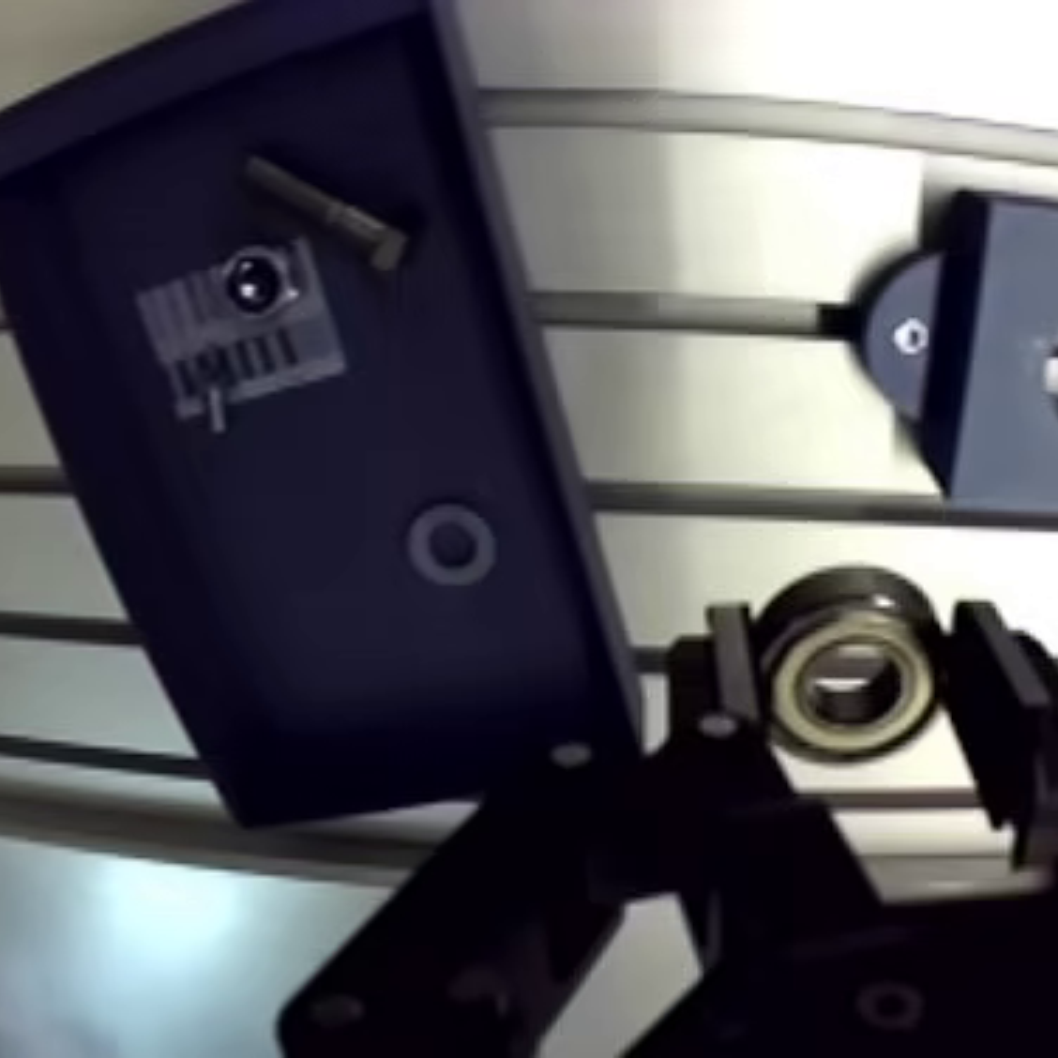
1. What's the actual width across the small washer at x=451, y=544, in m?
0.024 m wide.
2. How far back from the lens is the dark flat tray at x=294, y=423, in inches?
Maybe 10.5 in.
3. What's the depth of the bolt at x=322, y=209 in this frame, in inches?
9.2 in or so.
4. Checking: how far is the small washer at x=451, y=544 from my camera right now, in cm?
Maybe 28.2 cm.
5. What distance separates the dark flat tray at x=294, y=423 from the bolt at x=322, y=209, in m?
approx 0.060 m
